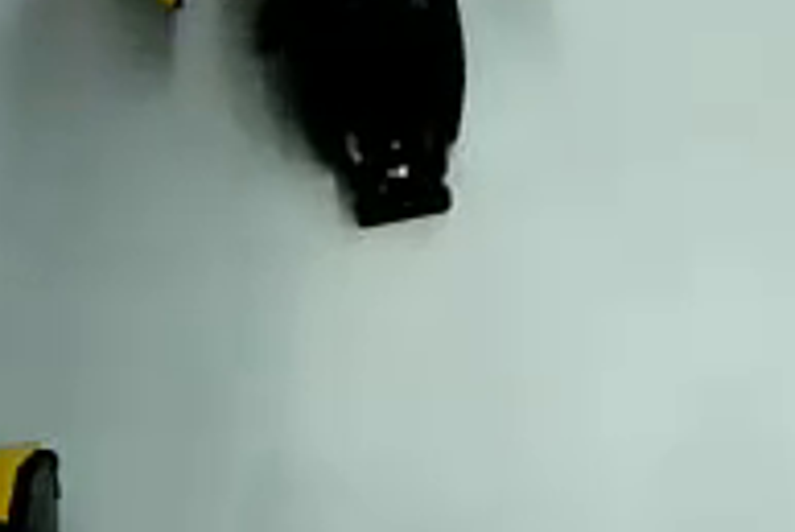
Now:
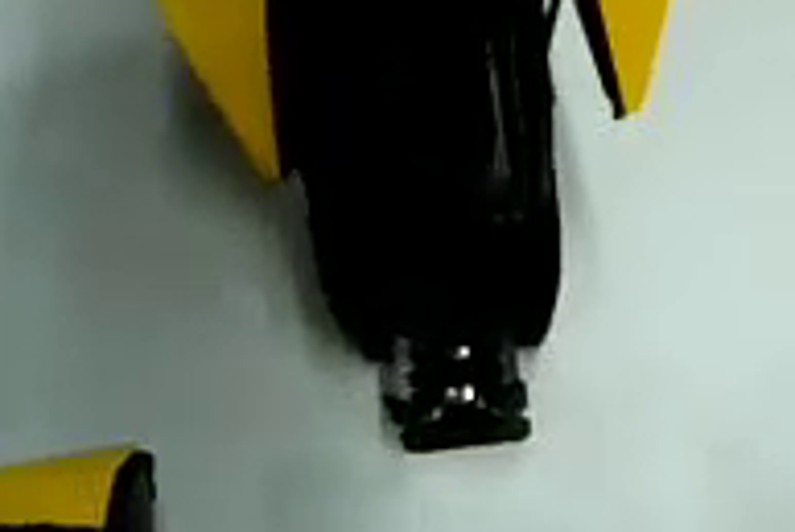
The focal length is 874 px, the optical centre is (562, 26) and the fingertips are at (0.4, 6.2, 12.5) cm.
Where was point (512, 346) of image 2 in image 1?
[433, 141]
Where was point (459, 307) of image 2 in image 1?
[391, 106]
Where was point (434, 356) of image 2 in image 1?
[376, 146]
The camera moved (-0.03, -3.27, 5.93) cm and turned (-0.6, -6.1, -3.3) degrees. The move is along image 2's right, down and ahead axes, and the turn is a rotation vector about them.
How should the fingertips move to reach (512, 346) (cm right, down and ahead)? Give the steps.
Match in image 1: (433, 141)
Lens distortion: small
With the camera's turn undone = (433, 141) rotated by (0.6, 6.1, 3.3) degrees = (521, 126)
Shift in y = 126 - 346 = -220 px
Pixels from centre = 126 - 26 = 100 px
Depth = (focal length * move down - pixels from centre * move ahead) / shift = (874 * (-3.27) - 100 * 5.93) / (-220) = (-2857.98 - 593) / (-220) = -3450.98 / (-220) = 15.7 cm
Right of the camera ~ -0.9 cm
Down from the camera ~ 6.0 cm
Offset = (right, down, depth) - fingertips = (-0.9, 6.0, 15.7) - (0.4, 6.2, 12.5) = (-1.3, -0.2, 3.2) cm
Between the fingers? no
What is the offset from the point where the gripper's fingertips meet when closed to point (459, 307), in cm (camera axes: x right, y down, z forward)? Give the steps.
Match in image 1: (391, 106)
Lens distortion: small
With the camera's turn undone = (391, 106) rotated by (0.6, 6.1, 3.3) degrees = (482, 88)
Shift in y = 88 - 307 = -219 px
Pixels from centre = 88 - 26 = 62 px
Depth = (focal length * move down - pixels from centre * move ahead) / shift = (874 * (-3.27) - 62 * 5.93) / (-219) = (-2857.98 - 367.66) / (-219) = -3225.64 / (-219) = 14.7 cm
Right of the camera ~ -1.8 cm
Down from the camera ~ 4.9 cm
Offset = (right, down, depth) - fingertips = (-1.8, 4.9, 14.7) - (0.4, 6.2, 12.5) = (-2.2, -1.3, 2.2) cm
Between the fingers? no
